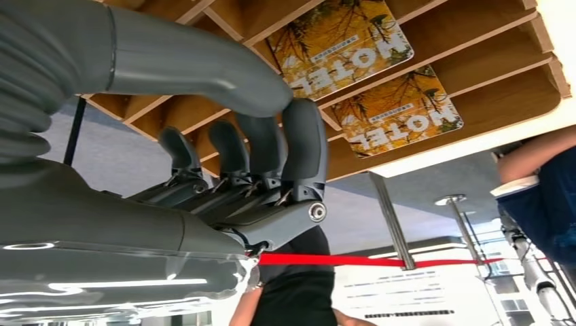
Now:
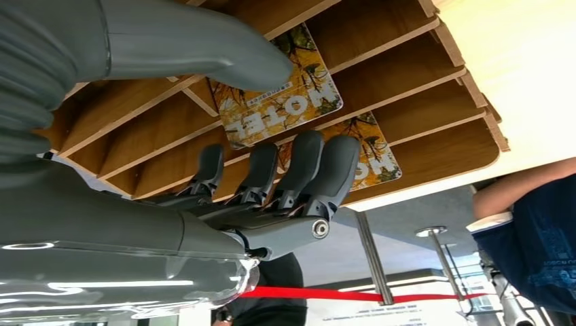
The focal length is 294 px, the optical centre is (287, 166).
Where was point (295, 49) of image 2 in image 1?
[359, 1]
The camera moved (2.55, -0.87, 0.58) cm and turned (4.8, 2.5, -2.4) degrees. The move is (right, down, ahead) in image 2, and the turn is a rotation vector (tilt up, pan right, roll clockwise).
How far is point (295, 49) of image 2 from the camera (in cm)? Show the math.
In image 1: (359, 1)
Lens distortion: small
Corrected for the turn = (359, 1) rotated by (-4.8, -2.5, 2.4) degrees = (349, 36)
Parallax in x = 349 - 295 = 54 px
Pixels from centre = 349 - 287 = 62 px
Depth = (focal length * move right - pixels from centre * move ahead) / parallax = (294 * 2.55 - 62 * 0.58) / 54 = (749.7 - 35.96) / 54 = 713.74 / 54 = 13.2 cm
